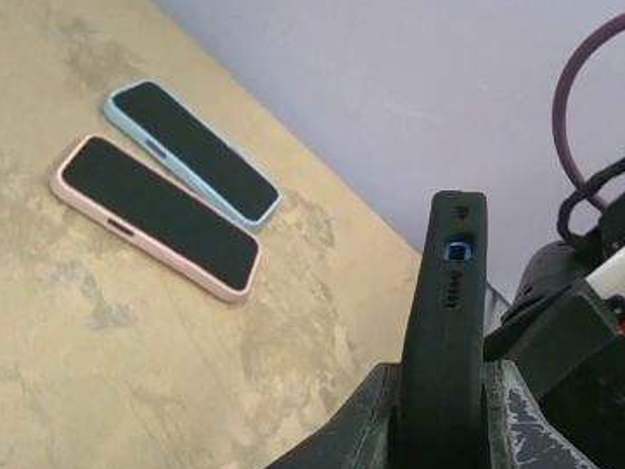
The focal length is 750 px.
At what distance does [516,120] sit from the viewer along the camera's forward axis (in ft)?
2.444

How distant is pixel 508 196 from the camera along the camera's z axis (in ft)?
2.567

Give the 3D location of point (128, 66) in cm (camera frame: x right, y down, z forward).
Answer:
(-15.1, -14.4, 69.5)

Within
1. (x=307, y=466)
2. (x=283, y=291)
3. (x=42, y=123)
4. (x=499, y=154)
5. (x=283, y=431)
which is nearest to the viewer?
(x=307, y=466)

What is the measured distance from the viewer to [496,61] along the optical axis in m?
0.730

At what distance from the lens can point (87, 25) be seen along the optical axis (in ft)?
2.286

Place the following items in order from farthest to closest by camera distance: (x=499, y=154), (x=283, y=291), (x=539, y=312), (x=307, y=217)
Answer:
(x=499, y=154) > (x=307, y=217) > (x=283, y=291) > (x=539, y=312)

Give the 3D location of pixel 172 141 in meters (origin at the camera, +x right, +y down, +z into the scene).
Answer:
(-0.107, -0.075, 0.640)

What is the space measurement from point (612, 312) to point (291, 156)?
1.805 ft

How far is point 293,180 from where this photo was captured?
2.441 ft

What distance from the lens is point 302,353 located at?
0.589 metres

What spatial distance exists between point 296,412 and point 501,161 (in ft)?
1.208

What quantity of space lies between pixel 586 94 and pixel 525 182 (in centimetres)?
11.4

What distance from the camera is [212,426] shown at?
49.2 cm

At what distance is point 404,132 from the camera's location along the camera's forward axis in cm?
79.4

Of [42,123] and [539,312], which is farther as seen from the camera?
[42,123]

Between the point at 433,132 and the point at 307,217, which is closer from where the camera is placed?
the point at 307,217

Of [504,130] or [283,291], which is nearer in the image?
[283,291]

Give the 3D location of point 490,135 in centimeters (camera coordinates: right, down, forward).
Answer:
(18.6, -10.4, 76.2)

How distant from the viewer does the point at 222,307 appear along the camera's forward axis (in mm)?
569

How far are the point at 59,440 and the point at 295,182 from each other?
369 mm

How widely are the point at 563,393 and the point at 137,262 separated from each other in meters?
0.365

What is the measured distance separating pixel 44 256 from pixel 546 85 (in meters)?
0.477
